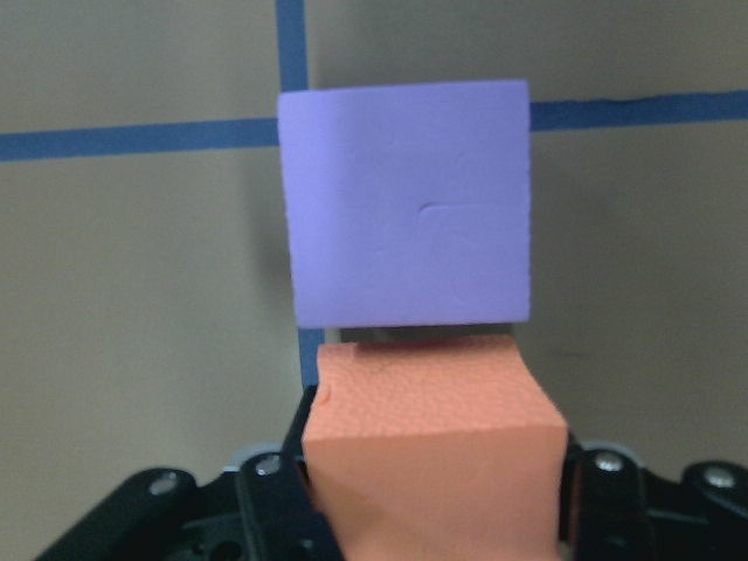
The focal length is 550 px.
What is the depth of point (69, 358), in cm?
21.5
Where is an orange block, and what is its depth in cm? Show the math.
Location: (435, 441)
Endpoints: (304, 448), (565, 448)
Size in pixels = 565 - 304 = 261 px
Real size ≈ 5.4 cm
Depth = focal length · real size / size in pixels = 550 · 5.4 / 261 = 11.4 cm
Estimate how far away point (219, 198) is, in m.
0.201
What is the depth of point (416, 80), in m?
0.191
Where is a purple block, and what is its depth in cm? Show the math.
Location: (406, 178)
Endpoints: (287, 210), (530, 200)
Size in pixels = √((530 - 287)² + (210 - 200)²) = 243 px
Real size ≈ 6.0 cm
Depth = focal length · real size / size in pixels = 550 · 6.0 / 243 = 13.6 cm
